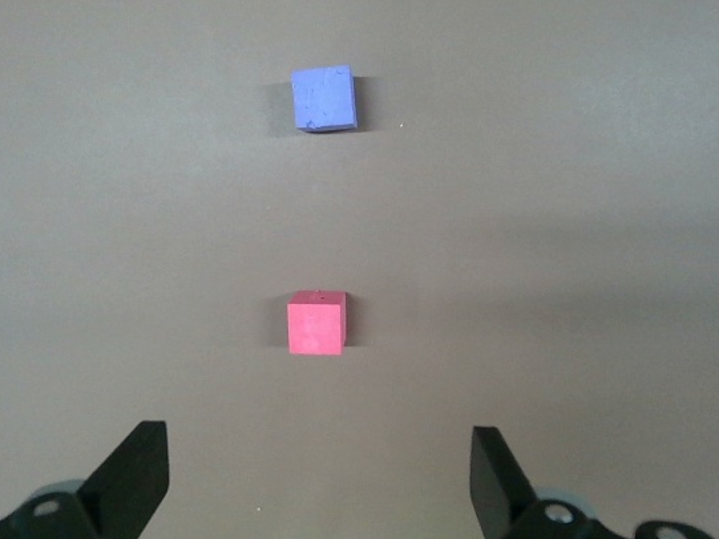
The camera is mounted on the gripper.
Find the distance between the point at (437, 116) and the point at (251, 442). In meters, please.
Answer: 0.473 m
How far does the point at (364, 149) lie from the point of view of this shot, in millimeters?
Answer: 594 mm
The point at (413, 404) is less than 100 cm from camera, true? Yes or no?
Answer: yes
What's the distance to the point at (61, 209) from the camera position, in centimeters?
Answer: 62.9 cm
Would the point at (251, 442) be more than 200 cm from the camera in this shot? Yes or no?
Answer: no
